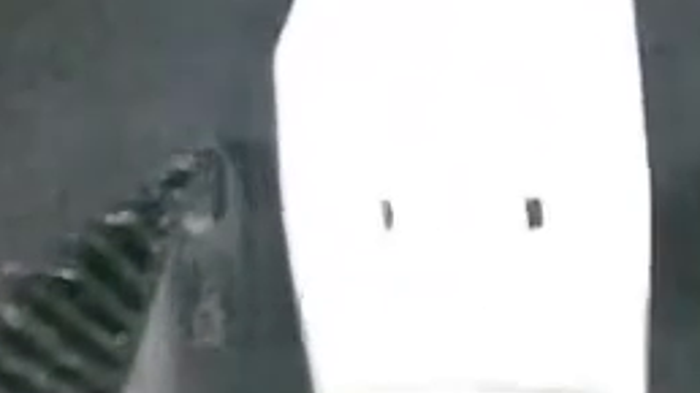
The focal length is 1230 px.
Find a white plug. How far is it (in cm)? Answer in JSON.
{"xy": [457, 71], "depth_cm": 9.7}
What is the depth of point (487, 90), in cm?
9.8
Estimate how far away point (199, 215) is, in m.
0.117
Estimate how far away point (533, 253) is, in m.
0.099
